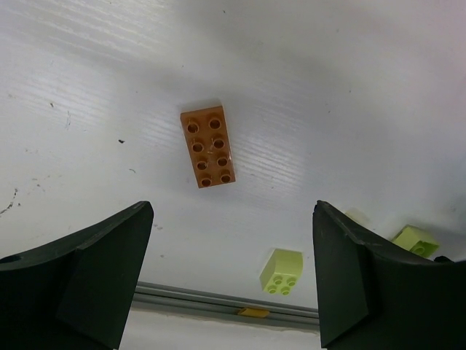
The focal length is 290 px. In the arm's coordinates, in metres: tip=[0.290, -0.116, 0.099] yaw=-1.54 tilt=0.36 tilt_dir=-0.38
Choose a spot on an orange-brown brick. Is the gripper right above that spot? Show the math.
Orange-brown brick: pixel (204, 125)
Where the gripper would land: (210, 145)
Error right in the picture ≈ -0.004 m
Error up in the picture ≈ 0.016 m
Picture right, in the arm's axes = (cos(yaw), sin(yaw)) = (cos(-1.54), sin(-1.54)) = (0.031, -1.000)
Picture up, in the arm's axes = (-sin(yaw), cos(yaw)) = (1.000, 0.031)
Move = error right × picture right + error up × picture up = -0.004 × (0.031, -1.000) + 0.016 × (1.000, 0.031) = (0.016, 0.004) m
New position = tip + move = (0.290, -0.116) + (0.016, 0.004) = (0.306, -0.112) m
Length of the move = √(0.016² + 0.004²) = 0.016 m
Lined up (within 0.02 m)? 0.016 < 0.02, so yes
